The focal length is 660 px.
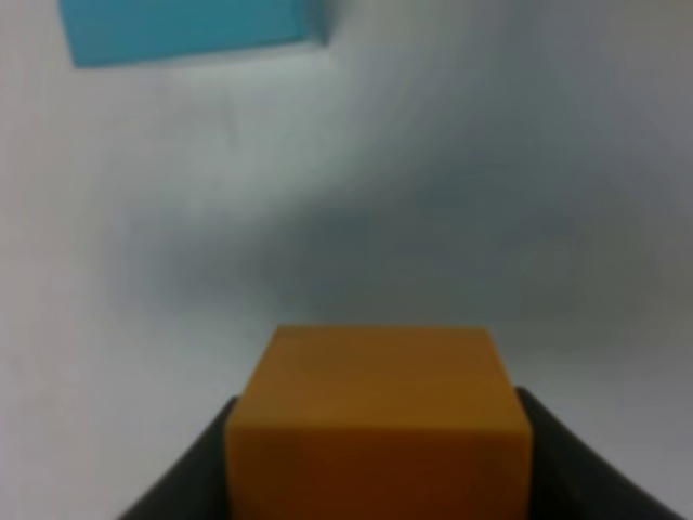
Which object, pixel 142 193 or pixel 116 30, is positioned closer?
pixel 116 30

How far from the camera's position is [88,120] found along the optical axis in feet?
0.504

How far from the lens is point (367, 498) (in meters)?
0.101

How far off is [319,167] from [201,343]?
5.3cm

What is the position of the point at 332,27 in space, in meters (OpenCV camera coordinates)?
(-0.003, -0.051, 0.145)

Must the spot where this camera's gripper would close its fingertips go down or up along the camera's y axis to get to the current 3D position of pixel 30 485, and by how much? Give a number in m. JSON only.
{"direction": "down", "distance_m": 0.031}

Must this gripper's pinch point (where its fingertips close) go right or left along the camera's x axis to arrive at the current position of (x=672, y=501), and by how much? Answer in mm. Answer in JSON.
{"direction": "right", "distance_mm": 39}

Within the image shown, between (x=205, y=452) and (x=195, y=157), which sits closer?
(x=205, y=452)

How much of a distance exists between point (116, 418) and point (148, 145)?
71 millimetres

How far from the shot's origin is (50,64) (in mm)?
151

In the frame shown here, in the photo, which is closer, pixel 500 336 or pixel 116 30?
pixel 116 30

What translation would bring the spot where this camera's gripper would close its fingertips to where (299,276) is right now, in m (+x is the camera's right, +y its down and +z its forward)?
(-0.014, -0.026, 0.038)

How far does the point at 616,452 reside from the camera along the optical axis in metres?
0.100

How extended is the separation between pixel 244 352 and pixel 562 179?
86mm

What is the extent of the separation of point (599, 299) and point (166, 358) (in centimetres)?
10.6

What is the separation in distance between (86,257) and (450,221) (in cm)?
8.8

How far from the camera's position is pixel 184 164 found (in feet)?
0.506

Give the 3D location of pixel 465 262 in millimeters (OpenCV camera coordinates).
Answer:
(27, 0, 154)

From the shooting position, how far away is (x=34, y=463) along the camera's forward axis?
0.582ft

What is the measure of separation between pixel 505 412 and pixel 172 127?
0.321 ft

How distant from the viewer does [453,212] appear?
0.499 feet

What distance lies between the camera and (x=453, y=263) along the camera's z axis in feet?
0.507

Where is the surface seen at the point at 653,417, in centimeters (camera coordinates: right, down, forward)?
(7.4, 3.8, 16.2)

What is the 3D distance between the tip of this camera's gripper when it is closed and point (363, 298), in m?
0.044

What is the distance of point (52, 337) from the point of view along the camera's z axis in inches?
6.59
